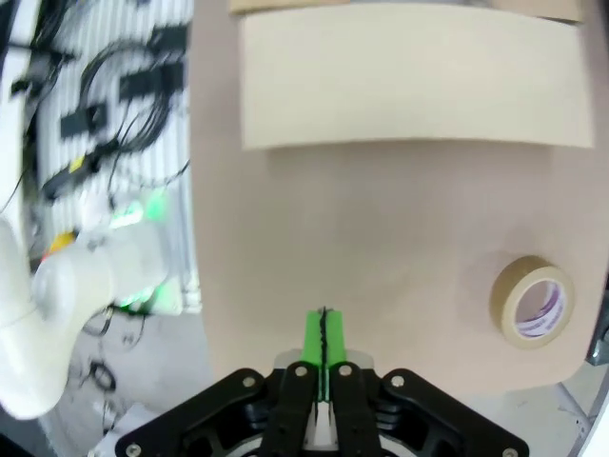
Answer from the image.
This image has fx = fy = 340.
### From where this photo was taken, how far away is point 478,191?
Somewhere near 37.0 centimetres.

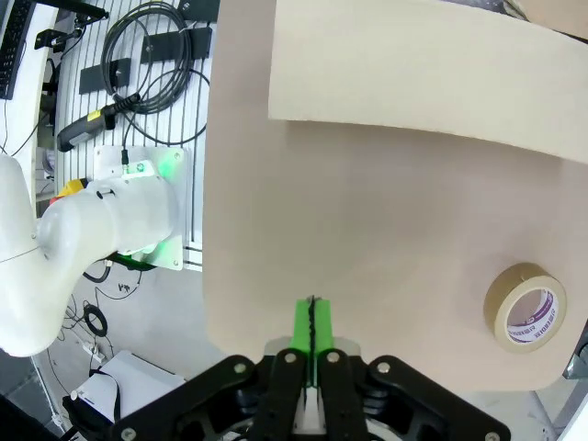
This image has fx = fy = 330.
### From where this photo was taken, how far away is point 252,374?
Somewhere near 10.1 centimetres.

